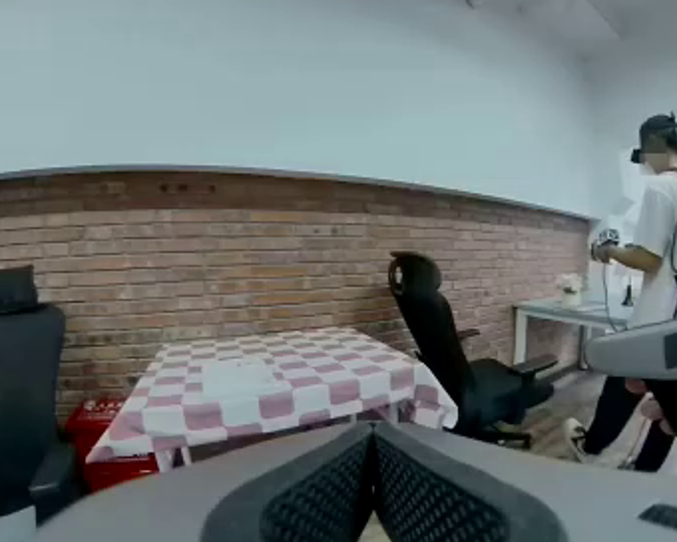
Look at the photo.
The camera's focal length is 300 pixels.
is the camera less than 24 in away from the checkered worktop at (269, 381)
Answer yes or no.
no
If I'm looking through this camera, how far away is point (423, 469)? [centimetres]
7.1 cm
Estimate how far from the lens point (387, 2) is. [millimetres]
1306 mm
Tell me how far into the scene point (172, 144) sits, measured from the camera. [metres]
1.005 m
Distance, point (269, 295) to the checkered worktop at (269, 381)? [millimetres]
567 mm
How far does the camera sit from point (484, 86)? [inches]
61.7 in
